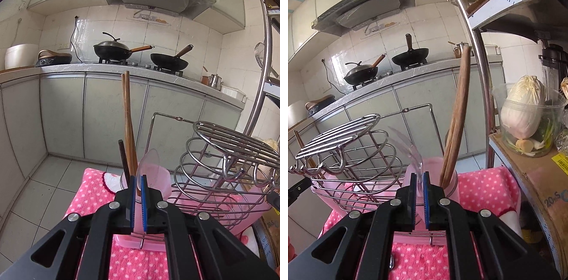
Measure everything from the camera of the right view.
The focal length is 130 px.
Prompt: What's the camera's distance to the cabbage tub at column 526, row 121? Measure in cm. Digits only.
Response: 24.3

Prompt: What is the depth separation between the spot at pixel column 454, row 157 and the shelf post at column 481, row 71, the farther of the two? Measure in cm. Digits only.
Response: 24.2

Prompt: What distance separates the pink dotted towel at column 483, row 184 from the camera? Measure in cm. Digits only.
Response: 28.0

